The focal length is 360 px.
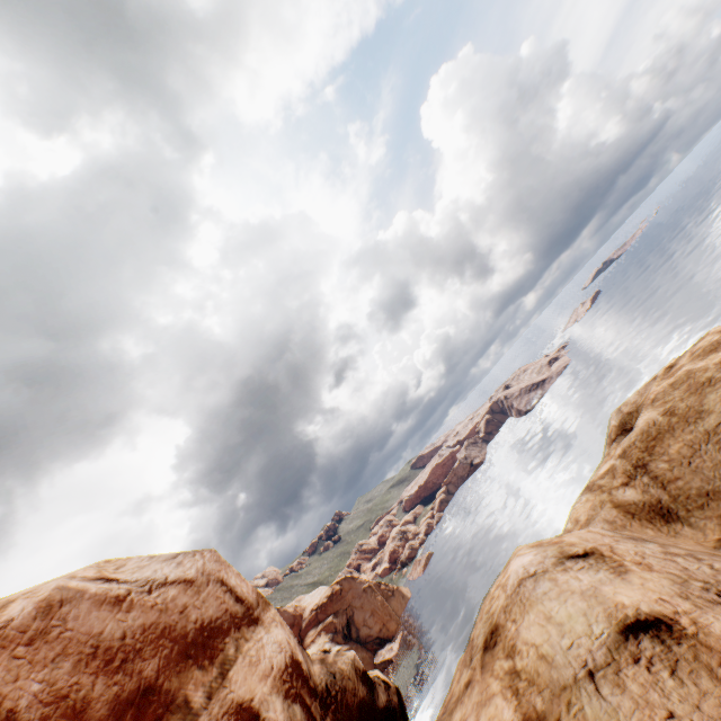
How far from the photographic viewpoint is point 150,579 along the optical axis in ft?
11.7

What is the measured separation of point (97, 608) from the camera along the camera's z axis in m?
2.96

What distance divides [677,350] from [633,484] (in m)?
94.0

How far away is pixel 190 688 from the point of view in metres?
2.73

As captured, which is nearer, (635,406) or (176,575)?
(176,575)

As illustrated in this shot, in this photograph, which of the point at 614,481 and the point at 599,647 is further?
the point at 614,481

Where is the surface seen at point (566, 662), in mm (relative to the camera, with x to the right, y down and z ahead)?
(1351, 1988, 2369)

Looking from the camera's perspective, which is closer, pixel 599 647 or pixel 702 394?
pixel 599 647

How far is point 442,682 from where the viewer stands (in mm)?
60781

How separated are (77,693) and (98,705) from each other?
17 centimetres

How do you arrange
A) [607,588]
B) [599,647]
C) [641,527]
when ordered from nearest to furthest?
[599,647]
[607,588]
[641,527]

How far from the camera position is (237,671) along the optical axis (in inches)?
119

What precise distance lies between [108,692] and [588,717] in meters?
3.07

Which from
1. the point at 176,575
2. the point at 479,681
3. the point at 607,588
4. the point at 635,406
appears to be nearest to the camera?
the point at 607,588

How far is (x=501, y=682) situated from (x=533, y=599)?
2.08 ft

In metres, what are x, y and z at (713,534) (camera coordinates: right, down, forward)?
(3.35, 1.65, 3.42)

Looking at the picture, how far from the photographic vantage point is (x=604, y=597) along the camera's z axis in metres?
2.57

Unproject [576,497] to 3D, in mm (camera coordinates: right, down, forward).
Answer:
(40095, 25439, 67000)

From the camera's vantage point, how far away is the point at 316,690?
3.36 m

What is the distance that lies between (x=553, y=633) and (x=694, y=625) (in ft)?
2.77

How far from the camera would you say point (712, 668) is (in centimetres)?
188

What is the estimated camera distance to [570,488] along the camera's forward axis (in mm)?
71250

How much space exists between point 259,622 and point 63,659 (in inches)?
66.0
